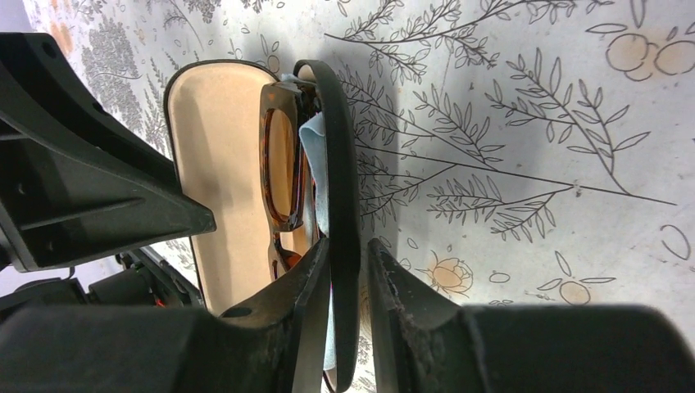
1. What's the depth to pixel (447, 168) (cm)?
approximately 13.8 centimeters
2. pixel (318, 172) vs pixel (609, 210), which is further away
pixel (318, 172)
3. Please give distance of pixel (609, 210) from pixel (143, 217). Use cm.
approximately 19.3 centimeters
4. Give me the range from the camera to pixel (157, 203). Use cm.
approximately 17.3 centimeters
